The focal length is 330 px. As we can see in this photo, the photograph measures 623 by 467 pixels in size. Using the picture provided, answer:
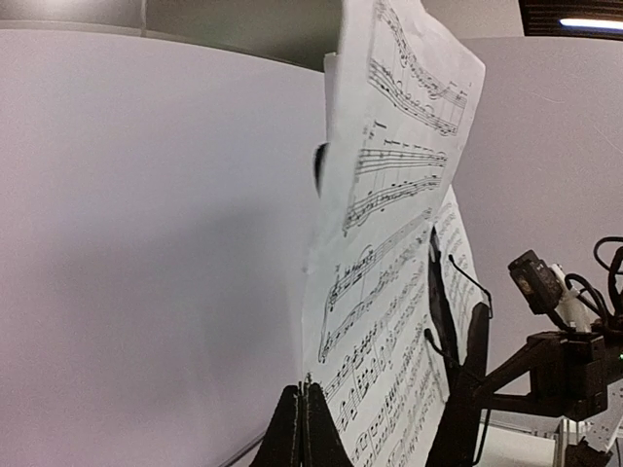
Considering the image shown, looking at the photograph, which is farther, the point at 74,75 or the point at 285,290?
the point at 285,290

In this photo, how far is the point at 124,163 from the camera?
1.533 feet

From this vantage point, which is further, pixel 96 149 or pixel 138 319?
pixel 138 319

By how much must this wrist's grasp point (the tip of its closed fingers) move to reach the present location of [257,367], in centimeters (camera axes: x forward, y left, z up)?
(65.6, 10.8, -28.3)

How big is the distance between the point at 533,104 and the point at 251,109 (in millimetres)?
610

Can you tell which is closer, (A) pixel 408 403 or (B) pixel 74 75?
(A) pixel 408 403

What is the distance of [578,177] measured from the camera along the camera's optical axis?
526 millimetres

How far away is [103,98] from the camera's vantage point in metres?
0.422

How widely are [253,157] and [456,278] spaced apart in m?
0.477

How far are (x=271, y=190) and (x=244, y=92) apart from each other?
0.734 ft

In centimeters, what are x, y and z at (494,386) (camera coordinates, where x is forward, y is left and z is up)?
(21.8, -15.6, -12.9)

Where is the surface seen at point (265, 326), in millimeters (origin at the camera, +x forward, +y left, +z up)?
(762, 88, -233)

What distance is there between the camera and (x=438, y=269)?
0.332 metres

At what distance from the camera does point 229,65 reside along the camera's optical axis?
610 millimetres

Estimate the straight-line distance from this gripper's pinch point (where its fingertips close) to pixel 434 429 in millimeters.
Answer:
204

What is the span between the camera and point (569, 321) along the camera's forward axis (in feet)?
0.673

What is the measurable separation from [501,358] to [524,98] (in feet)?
2.051

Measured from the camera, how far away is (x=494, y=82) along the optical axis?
1.934 feet

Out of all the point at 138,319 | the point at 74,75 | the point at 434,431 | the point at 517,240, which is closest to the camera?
the point at 434,431

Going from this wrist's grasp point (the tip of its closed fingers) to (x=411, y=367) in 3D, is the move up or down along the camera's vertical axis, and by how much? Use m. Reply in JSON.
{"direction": "down", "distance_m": 0.040}

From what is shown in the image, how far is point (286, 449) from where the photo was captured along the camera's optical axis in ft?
0.198

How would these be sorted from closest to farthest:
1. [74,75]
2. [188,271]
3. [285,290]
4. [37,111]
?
[37,111], [74,75], [188,271], [285,290]

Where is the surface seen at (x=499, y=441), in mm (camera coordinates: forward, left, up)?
(625, -506, -547)

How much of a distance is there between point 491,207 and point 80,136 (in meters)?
0.798

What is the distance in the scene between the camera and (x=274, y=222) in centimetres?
75.8

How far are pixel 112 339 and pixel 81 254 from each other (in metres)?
0.149

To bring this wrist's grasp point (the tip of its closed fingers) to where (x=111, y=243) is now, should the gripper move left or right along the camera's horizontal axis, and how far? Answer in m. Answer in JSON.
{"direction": "left", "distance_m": 0.296}
